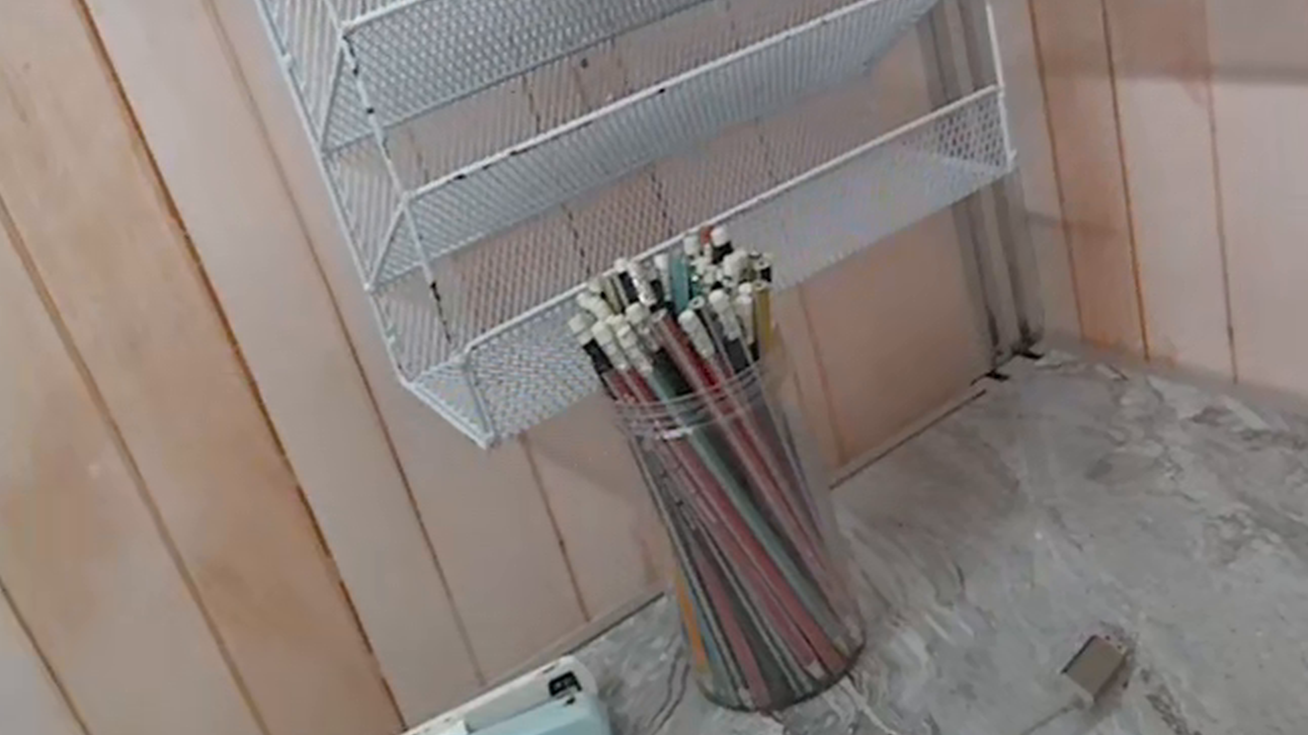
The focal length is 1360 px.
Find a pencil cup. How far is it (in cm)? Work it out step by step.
Pixel: (750, 545)
Opposite edges: (690, 364), (801, 698)
Apparent size = √((801 − 690)² + (698 − 364)²) = 352 px
Real size ≈ 15.5 cm
Distance from the camera = focal length × real size ÷ apparent size = 1360 × 15.5 ÷ 352 = 59.9 cm
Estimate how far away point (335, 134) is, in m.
0.633
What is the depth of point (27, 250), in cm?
61.5
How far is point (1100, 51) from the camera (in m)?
0.775
